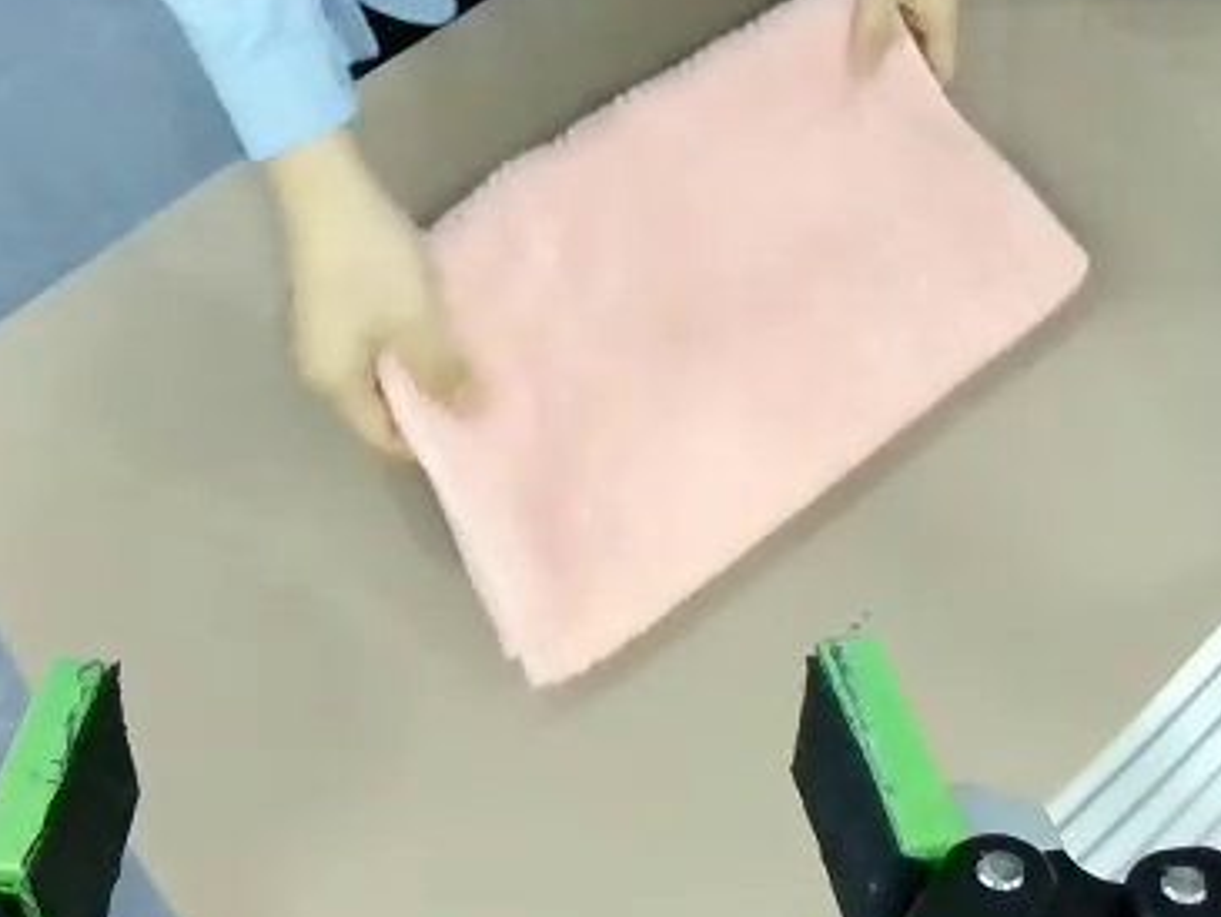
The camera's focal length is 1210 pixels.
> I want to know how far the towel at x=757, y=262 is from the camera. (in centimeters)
About 67.1 centimeters from the camera.
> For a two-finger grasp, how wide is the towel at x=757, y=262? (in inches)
My estimate is 9.8 inches.
